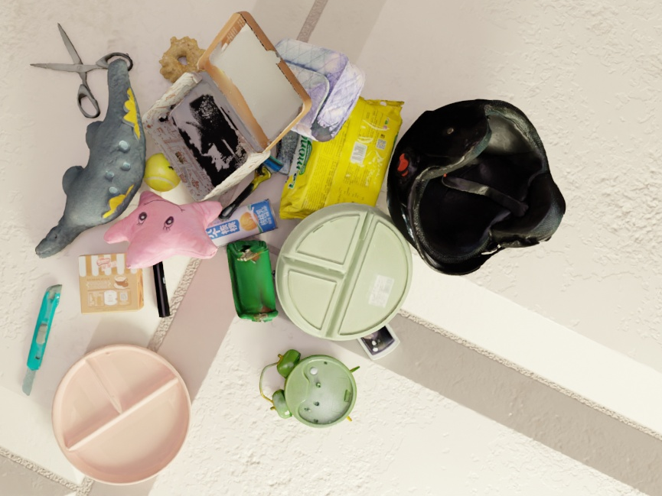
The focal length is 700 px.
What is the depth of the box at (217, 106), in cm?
107.5
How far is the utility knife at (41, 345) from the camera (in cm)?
117.1
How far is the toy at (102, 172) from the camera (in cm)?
112.7
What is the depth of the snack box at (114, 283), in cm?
114.3
